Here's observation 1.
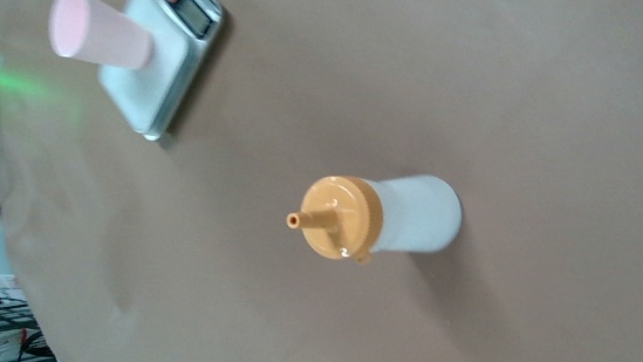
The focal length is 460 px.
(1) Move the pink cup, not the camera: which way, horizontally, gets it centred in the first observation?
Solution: Right.
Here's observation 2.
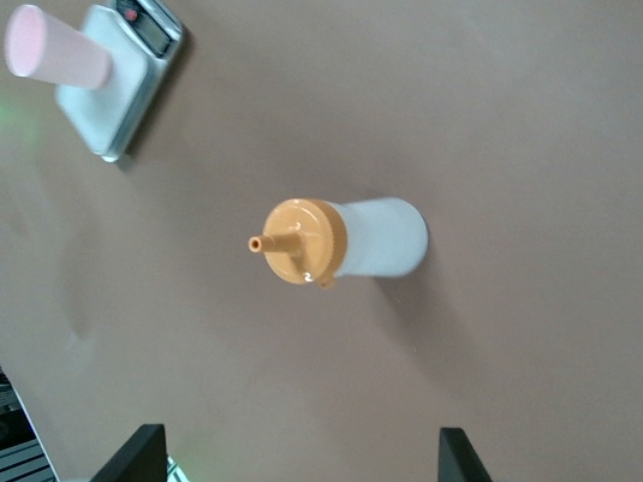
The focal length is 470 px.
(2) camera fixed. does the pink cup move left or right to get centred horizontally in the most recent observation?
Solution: Right.
